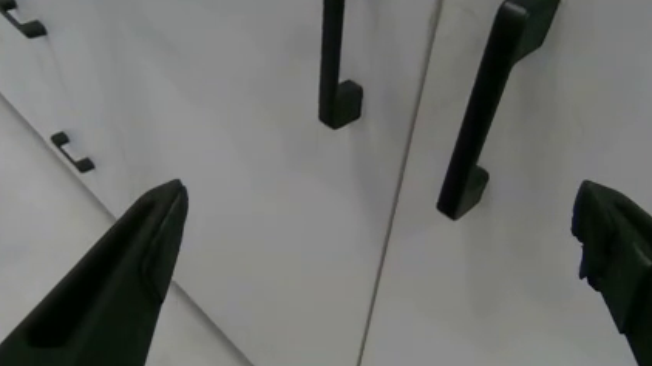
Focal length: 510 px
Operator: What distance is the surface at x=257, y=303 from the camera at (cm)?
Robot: 54.2 cm
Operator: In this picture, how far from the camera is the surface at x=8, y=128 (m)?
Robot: 1.099 m
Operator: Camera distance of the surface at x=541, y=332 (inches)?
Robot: 9.2 in
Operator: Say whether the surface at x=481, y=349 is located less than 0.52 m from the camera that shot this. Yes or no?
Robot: yes
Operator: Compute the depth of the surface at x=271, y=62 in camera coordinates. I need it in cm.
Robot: 31.0 cm
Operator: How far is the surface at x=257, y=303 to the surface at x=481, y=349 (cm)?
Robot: 31.4 cm
